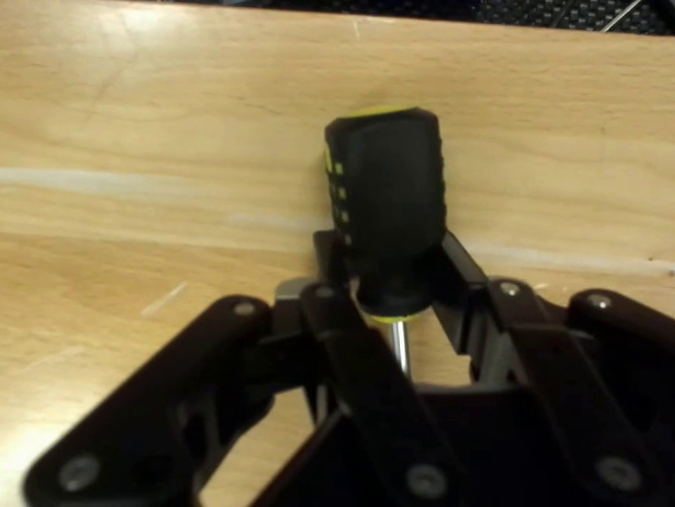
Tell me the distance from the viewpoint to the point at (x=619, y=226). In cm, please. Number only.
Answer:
18.4
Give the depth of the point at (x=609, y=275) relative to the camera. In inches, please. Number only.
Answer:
7.4
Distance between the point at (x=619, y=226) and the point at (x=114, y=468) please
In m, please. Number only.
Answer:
0.176
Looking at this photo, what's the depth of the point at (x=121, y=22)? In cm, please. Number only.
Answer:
17.1
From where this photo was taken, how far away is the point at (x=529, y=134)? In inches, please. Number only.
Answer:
7.1
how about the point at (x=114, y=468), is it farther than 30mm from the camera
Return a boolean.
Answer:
true
